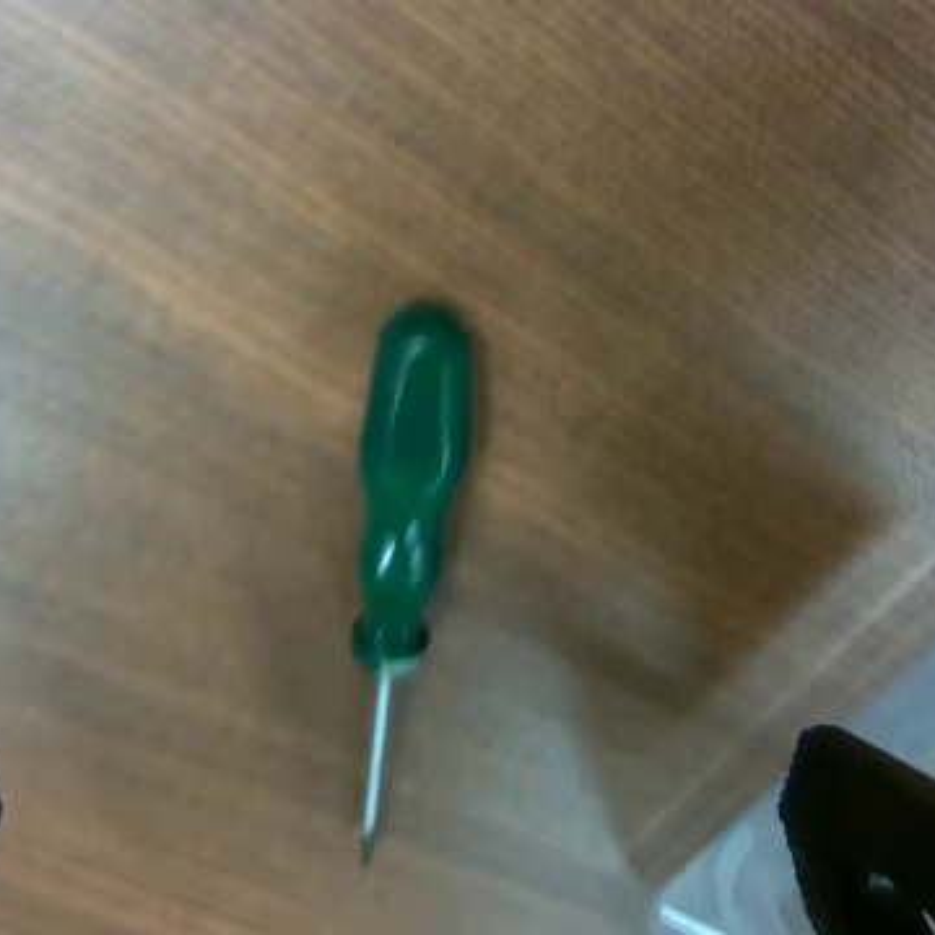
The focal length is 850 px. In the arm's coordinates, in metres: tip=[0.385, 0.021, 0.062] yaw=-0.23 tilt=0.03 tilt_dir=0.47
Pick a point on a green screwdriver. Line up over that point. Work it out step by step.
Green screwdriver: pixel (414, 437)
Going straight down, the gripper lands at: (384, 520)
Error right in the image ≈ 0.005 m
Error up in the image ≈ 0.015 m
Image right, in the arm's axes = (cos(yaw), sin(yaw)) = (cos(-0.23), sin(-0.23)) = (0.974, -0.228)
Image up, in the arm's axes = (-sin(yaw), cos(yaw)) = (0.228, 0.974)
Move = error right × image right + error up × image up = 0.005 × (0.974, -0.228) + 0.015 × (0.228, 0.974) = (0.008, 0.013) m
Target = tip + move = (0.385, 0.021) + (0.008, 0.013) = (0.393, 0.034) m
Length of the move = √(0.008² + 0.013²) = 0.015 m
Already lined up (within 0.02 m)? 0.015 < 0.02, so yes
